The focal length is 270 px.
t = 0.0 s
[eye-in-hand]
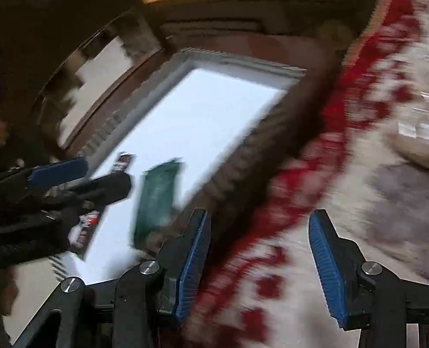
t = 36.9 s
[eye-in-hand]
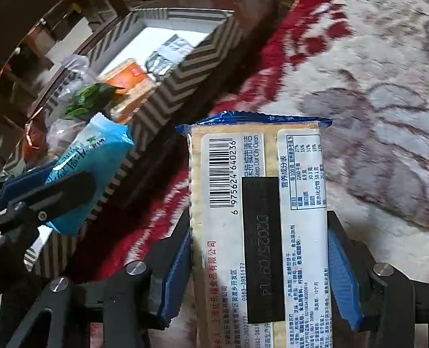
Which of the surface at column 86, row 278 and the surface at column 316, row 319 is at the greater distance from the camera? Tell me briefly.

My answer is the surface at column 86, row 278.

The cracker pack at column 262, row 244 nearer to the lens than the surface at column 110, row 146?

Yes

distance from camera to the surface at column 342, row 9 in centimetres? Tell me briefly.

Maybe 25.0 cm.

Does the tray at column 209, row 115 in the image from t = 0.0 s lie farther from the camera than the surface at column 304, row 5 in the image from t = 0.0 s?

No

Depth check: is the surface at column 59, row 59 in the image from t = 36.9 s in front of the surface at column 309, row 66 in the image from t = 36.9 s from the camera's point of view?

No

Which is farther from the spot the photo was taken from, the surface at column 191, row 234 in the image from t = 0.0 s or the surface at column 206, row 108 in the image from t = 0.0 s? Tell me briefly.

I'd go with the surface at column 206, row 108 in the image from t = 0.0 s.

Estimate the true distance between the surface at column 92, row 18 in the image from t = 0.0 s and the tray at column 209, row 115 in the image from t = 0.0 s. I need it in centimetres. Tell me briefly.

Around 33.1 cm, point to point.

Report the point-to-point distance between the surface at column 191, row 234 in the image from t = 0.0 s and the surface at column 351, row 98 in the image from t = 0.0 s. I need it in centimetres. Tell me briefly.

Straight line: 24.4 cm.

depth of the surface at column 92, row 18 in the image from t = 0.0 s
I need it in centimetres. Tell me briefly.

Somewhere near 42.0 cm.

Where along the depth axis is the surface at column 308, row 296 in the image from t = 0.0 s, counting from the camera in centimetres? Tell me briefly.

It's about 18.4 cm away.

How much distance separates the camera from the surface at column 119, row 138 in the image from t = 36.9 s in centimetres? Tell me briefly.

Roughly 15.2 cm from the viewpoint.

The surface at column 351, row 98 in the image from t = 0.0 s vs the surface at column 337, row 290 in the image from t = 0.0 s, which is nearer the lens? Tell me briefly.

The surface at column 337, row 290 in the image from t = 0.0 s sits closer.

